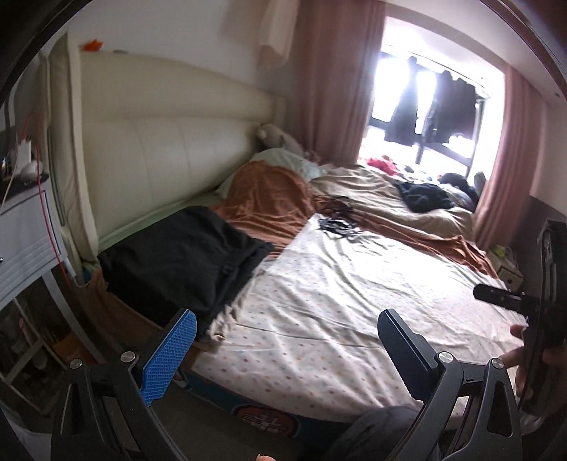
A straight line from the surface at (x=337, y=106) to the folded black fabric garment located at (x=184, y=255) would be 1.668 m long.
The folded black fabric garment located at (x=184, y=255) sits 0.385 m from the camera.
Looking at the surface at (x=337, y=106) and the surface at (x=288, y=234), the one further back is the surface at (x=337, y=106).
The depth at the surface at (x=220, y=277) is 0.367 m.
In this image, the depth of the surface at (x=425, y=291) is roughly 0.626 m.
From the surface at (x=357, y=318) to the surface at (x=220, y=277) it is 0.324 m.
